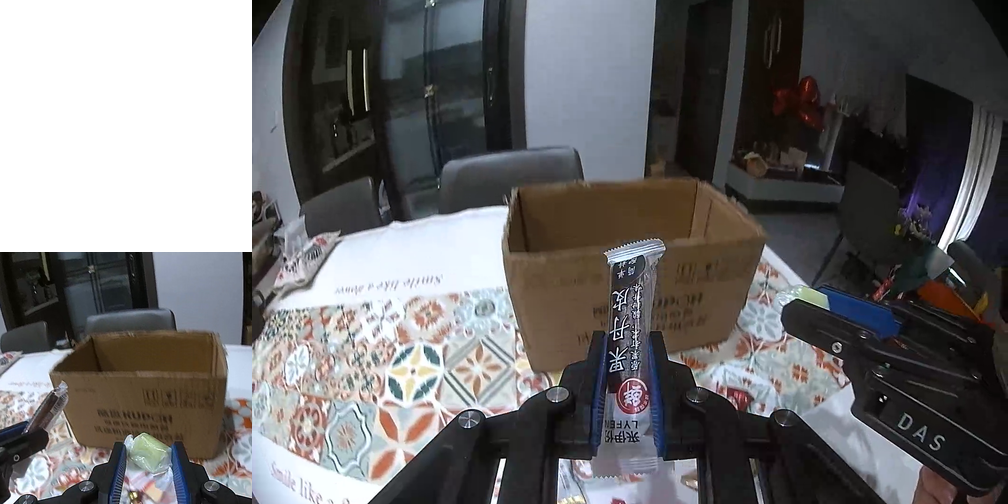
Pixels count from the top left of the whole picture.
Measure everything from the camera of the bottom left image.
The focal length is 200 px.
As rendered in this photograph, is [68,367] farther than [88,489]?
Yes

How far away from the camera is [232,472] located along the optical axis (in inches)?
9.53

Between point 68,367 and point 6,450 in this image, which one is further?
point 68,367

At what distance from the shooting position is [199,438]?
0.810ft

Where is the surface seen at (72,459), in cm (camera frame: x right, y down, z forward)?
(-9.4, 13.7, 32.4)

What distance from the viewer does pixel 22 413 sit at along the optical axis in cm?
47.6

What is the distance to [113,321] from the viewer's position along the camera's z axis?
0.77m

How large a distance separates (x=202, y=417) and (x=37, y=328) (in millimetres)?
961

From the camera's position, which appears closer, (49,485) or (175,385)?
(175,385)

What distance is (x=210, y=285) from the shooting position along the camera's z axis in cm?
116.0

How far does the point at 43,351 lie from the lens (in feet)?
3.14

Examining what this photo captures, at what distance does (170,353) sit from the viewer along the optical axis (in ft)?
1.15

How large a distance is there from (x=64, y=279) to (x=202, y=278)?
1104 mm

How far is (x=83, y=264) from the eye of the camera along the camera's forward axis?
1.43 m

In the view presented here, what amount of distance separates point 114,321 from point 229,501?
762 millimetres

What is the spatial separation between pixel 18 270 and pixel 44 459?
2927 mm

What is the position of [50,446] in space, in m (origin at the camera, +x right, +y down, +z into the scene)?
(-0.148, 0.128, 0.359)
